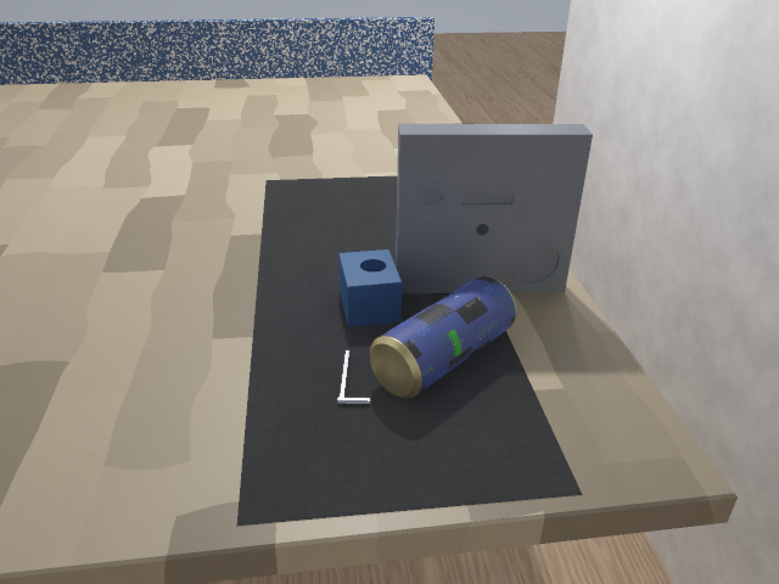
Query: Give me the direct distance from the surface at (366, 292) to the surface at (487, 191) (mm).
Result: 141 millimetres
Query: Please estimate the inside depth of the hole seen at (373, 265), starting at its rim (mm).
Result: 11 millimetres
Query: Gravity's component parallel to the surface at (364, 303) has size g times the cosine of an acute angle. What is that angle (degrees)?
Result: 0°
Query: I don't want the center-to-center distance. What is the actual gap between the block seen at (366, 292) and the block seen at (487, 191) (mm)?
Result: 5 millimetres
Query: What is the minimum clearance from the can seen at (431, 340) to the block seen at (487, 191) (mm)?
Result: 41 millimetres
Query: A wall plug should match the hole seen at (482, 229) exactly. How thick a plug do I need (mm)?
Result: 12 millimetres
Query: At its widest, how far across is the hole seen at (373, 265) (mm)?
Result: 24 millimetres
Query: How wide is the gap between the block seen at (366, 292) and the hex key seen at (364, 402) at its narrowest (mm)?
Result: 41 millimetres
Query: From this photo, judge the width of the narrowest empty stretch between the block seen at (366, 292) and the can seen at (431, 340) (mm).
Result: 37 millimetres
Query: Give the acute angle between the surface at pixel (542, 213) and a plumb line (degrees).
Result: 0°
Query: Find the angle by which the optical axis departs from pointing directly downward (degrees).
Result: 58°
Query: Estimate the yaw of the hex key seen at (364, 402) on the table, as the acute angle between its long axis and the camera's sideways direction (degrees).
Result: 89°
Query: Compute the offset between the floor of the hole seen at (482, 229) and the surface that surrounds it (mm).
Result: 12 millimetres
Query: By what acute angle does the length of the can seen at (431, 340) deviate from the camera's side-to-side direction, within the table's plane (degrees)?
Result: 47°
